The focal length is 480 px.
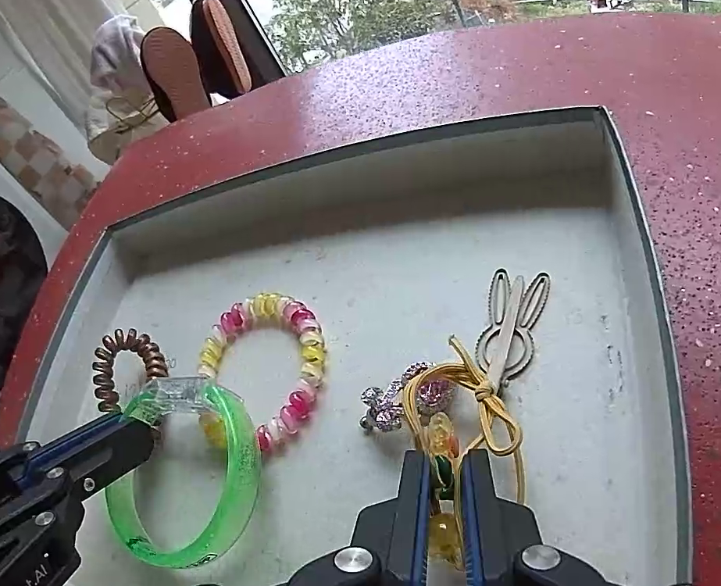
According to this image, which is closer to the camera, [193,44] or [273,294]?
[273,294]

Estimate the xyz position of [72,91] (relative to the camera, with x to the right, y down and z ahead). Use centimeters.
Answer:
(-74.6, -51.9, 98.2)

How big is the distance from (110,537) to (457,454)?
0.169 meters

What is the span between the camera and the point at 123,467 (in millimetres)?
163

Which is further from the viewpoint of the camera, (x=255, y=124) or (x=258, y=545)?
(x=255, y=124)

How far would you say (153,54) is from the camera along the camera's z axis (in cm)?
74.7

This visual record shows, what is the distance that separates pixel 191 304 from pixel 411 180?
0.422ft

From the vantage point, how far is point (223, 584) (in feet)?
0.482

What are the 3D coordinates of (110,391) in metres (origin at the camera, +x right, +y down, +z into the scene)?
(-0.120, 0.042, 0.203)

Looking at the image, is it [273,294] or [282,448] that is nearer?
[282,448]

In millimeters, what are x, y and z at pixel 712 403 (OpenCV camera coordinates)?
(107, 32, 116)

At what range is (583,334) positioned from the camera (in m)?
0.146

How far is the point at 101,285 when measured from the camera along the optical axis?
0.892 ft

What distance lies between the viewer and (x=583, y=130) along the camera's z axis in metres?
0.163

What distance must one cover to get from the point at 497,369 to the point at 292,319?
0.086 metres

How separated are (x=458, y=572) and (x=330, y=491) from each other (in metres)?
0.051

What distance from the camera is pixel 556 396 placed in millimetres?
138

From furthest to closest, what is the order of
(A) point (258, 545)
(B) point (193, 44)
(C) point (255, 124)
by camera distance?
(B) point (193, 44)
(C) point (255, 124)
(A) point (258, 545)

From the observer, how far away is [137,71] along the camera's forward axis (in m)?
0.846

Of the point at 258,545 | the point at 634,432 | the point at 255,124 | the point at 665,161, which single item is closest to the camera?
the point at 634,432

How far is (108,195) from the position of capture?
40.9cm

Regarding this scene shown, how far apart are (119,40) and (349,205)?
2.997 ft
